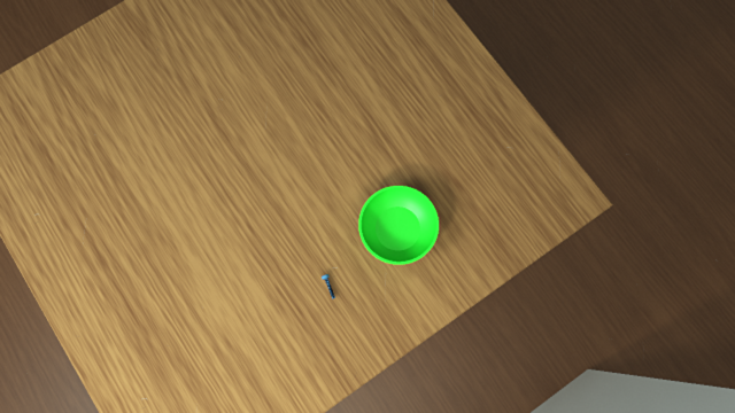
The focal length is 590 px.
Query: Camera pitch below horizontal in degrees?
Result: 77
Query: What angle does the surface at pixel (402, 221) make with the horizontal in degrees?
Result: 0
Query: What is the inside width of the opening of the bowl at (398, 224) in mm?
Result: 112
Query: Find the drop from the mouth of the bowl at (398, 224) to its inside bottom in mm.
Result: 32
